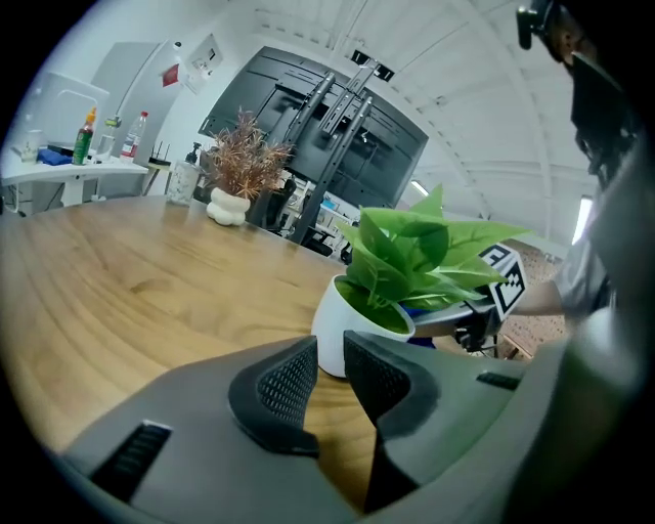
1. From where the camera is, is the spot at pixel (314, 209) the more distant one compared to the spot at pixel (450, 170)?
no
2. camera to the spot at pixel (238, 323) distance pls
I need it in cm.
14.5 centimeters
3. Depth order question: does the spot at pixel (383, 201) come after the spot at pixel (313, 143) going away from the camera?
yes
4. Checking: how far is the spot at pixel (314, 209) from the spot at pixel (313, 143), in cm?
33.7 centimeters
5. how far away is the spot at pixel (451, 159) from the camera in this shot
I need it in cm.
220.8 centimeters
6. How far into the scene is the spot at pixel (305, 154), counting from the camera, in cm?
65.2 centimeters
